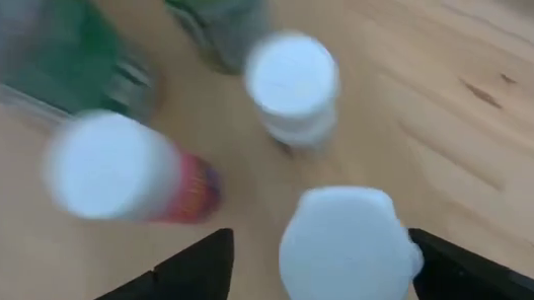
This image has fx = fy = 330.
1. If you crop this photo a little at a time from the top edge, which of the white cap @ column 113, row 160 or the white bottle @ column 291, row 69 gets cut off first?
the white bottle
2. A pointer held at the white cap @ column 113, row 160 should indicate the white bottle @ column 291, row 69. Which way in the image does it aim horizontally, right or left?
right
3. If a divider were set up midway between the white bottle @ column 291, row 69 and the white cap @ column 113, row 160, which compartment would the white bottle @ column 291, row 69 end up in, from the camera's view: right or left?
right
